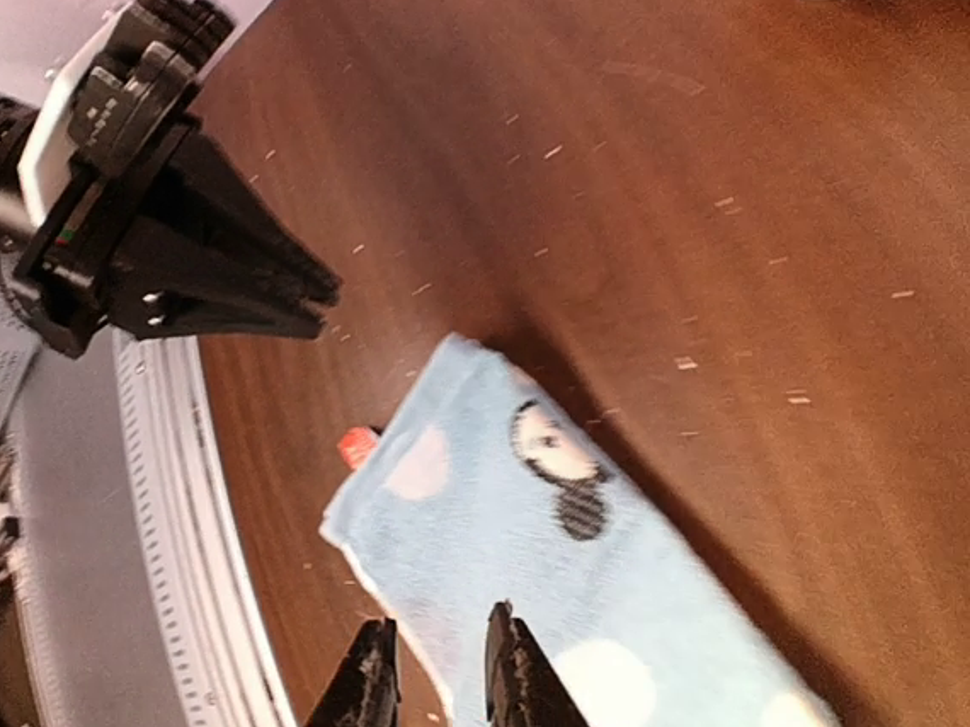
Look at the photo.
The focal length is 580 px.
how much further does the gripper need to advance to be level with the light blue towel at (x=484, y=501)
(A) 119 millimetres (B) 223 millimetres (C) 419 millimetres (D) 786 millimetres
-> A
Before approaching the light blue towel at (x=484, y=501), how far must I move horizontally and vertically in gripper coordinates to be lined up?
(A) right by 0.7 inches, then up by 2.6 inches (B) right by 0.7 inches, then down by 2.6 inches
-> B
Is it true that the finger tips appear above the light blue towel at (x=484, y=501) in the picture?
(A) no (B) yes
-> A
